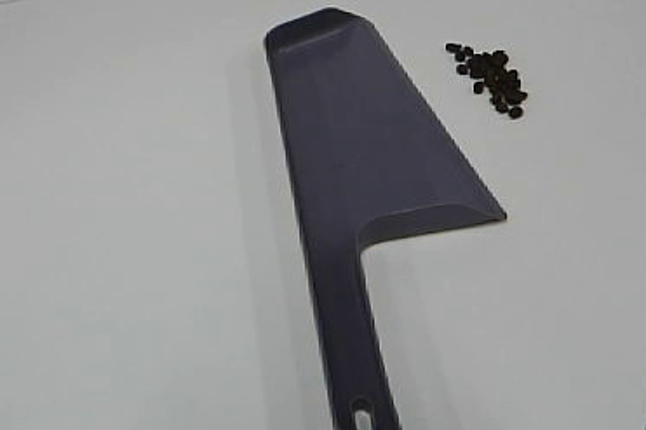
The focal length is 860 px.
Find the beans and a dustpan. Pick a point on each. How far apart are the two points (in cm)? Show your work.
Beans: at (488, 79), depth ≈ 57.9 cm
Dustpan: at (366, 164), depth ≈ 52.8 cm
Difference in the image plane ≈ 10.5 cm
Depth difference = 57.9 - 52.8 = 5.1 cm
Straight-line distance = sqrt(difference in the image plane^2 + depth difference^2) = sqrt(10.5^2 + 5.1^2) = 11.7 cm
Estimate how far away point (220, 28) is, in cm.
64.1
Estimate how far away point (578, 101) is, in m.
0.557
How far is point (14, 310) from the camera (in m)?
0.479
